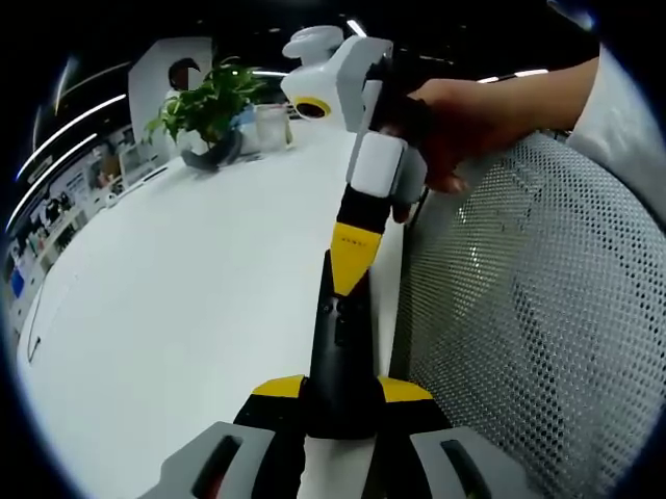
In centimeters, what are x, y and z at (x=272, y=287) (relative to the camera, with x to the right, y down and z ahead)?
(-6.2, 1.7, 17.9)

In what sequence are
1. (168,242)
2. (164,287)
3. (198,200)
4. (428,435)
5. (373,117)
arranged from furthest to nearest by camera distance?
(198,200)
(168,242)
(164,287)
(373,117)
(428,435)

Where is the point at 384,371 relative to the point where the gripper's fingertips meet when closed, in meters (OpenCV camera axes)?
(0.027, 0.015, 0.001)

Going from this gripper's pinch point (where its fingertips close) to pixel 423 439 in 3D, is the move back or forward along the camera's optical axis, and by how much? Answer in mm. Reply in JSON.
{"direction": "back", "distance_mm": 73}

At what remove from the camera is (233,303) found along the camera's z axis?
0.547 feet

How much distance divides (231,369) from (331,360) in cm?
7.5

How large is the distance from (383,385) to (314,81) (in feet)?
0.57

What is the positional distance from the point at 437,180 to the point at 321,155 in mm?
401

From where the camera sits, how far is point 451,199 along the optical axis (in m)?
0.17

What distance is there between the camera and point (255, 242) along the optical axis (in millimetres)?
225

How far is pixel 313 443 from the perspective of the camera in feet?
0.31

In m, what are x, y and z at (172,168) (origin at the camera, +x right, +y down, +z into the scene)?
(-0.650, -0.370, 0.576)

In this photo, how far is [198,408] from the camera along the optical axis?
0.10 metres

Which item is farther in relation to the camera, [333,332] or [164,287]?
[164,287]

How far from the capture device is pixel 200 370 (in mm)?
121

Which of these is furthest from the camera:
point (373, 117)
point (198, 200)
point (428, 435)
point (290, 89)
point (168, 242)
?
point (198, 200)

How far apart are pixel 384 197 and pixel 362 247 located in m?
0.03

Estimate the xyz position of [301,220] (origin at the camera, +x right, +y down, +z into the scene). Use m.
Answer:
(-0.051, -0.054, 0.253)

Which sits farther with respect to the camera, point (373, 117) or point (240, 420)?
point (373, 117)

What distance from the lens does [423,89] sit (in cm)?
9.1

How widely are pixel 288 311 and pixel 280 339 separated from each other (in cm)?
2.4

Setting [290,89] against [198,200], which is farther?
[198,200]

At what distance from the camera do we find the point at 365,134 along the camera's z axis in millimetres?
91

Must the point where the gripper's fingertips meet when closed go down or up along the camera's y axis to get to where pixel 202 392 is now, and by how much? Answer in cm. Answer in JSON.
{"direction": "down", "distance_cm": 3.5}

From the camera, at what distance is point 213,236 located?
237 millimetres

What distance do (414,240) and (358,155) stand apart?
130mm

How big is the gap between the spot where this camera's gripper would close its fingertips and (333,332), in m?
0.01
